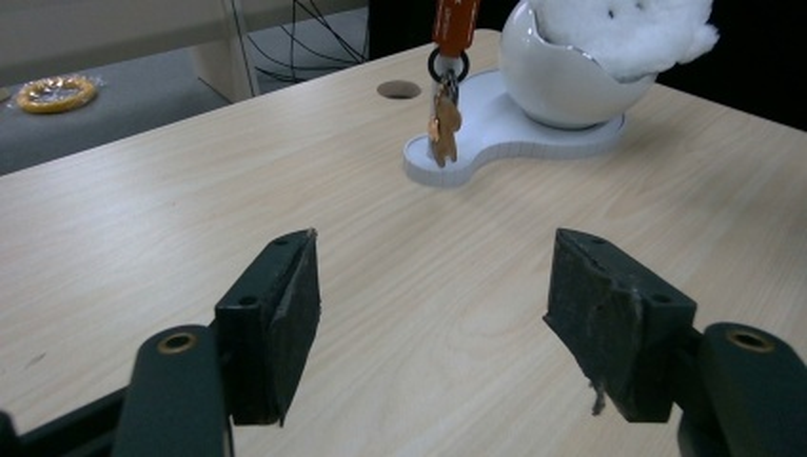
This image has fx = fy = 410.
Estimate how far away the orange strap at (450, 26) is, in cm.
26.6
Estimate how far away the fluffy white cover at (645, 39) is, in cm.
31.9
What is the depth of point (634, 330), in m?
0.071
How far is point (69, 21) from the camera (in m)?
1.181
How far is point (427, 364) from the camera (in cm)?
21.8
